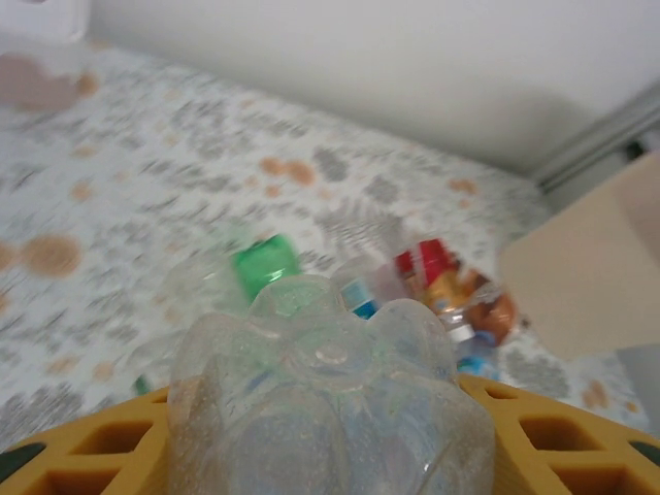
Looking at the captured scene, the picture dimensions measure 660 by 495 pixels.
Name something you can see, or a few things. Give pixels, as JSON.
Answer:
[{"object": "clear bottle", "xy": [328, 413]}]

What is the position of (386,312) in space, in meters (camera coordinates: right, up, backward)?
(0.012, -0.013, -0.080)

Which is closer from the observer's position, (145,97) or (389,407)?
(389,407)

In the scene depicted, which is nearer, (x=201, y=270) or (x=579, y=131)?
(x=201, y=270)

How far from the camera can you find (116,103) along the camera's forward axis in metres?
0.433

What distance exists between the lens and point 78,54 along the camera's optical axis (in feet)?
1.163

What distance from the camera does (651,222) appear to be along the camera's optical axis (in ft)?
1.576

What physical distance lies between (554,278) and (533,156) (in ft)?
1.446

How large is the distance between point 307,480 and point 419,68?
691 mm

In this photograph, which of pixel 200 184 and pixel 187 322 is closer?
pixel 187 322

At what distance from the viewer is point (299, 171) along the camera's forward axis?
52.9cm

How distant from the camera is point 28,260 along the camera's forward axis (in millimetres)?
322

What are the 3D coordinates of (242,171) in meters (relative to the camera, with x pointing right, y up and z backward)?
(-0.098, 0.090, -0.480)

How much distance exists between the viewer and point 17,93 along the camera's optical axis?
359mm

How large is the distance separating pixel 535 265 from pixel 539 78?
13.66 inches

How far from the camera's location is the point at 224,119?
0.504 meters

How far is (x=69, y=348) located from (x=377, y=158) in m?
0.481

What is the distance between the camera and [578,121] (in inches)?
32.93
